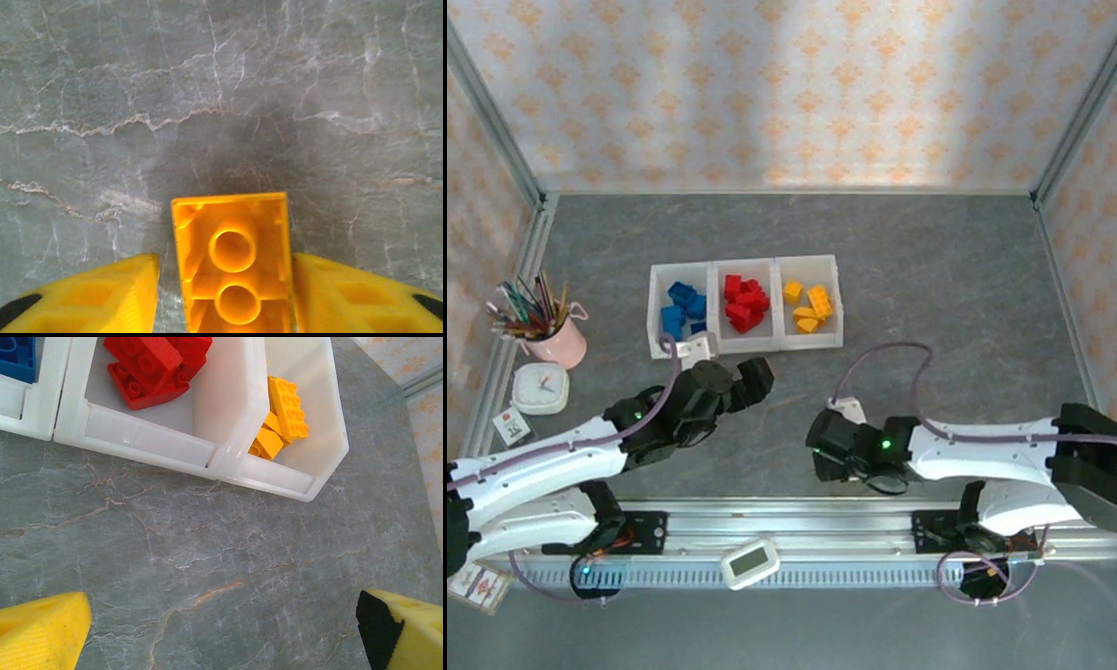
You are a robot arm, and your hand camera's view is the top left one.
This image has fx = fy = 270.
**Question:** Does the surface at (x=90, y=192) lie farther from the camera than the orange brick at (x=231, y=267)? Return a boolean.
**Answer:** True

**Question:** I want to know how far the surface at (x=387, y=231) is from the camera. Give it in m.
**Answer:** It's about 0.089 metres away.

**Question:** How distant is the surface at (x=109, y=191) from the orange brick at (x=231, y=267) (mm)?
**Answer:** About 56 millimetres apart.

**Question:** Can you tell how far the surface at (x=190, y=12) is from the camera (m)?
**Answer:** Its depth is about 0.092 metres.

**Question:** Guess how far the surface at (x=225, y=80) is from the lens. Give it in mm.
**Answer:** It's roughly 93 millimetres from the lens.

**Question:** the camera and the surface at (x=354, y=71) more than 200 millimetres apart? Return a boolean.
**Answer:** False

